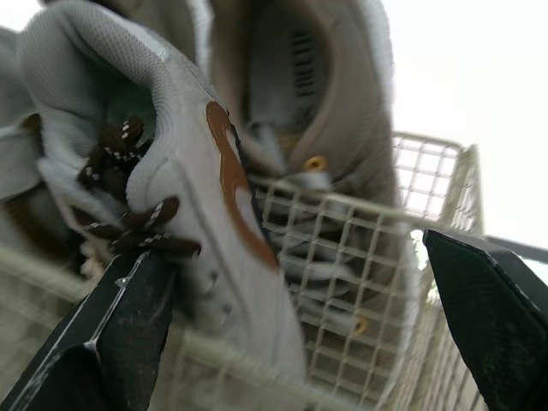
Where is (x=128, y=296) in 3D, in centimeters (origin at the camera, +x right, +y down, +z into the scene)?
(-2.9, 1.8, 6.6)

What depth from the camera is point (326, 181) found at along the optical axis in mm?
161

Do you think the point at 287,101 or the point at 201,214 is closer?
the point at 201,214

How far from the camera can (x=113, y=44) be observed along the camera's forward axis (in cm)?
8.9

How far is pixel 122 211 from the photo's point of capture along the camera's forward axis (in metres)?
0.09

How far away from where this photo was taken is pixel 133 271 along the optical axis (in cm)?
6.9

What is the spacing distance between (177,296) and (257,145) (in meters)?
0.10

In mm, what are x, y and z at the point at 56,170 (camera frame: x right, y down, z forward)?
(-57, -9, 88)

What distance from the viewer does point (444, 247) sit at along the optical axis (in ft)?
0.29

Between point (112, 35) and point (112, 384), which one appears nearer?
point (112, 384)

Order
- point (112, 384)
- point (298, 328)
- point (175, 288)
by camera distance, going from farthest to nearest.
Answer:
point (298, 328), point (175, 288), point (112, 384)

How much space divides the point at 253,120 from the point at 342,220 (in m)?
0.07

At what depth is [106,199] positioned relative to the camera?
8.9cm

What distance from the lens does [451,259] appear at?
0.282 ft

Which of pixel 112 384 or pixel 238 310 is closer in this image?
pixel 112 384

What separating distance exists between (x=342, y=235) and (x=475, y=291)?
0.307 ft

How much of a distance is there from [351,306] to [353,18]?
0.14 m

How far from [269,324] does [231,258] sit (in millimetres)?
31

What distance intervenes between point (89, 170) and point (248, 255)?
50 mm

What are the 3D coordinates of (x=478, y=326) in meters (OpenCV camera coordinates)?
(0.045, 0.027, 0.074)

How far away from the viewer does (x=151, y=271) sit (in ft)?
0.24

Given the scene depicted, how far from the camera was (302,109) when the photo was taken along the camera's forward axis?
0.538ft

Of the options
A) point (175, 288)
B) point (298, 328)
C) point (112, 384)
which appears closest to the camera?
point (112, 384)
